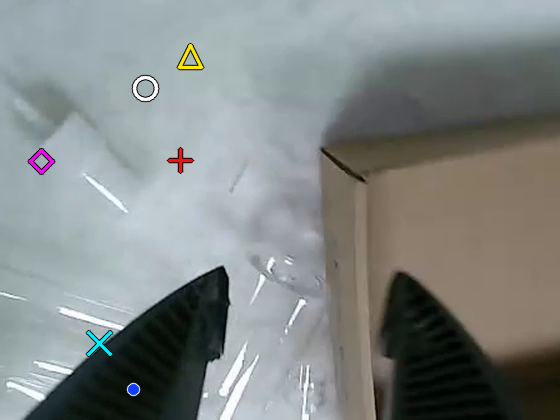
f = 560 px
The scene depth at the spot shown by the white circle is 0.232 m.
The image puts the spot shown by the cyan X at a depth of 0.257 m.
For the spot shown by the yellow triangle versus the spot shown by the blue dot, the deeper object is the spot shown by the yellow triangle.
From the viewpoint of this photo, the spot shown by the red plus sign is 0.242 m away.
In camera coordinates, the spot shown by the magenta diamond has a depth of 0.233 m.
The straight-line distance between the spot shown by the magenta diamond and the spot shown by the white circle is 0.053 m.
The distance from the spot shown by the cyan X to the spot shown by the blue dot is 0.174 m.
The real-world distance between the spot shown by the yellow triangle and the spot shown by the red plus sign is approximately 0.043 m.
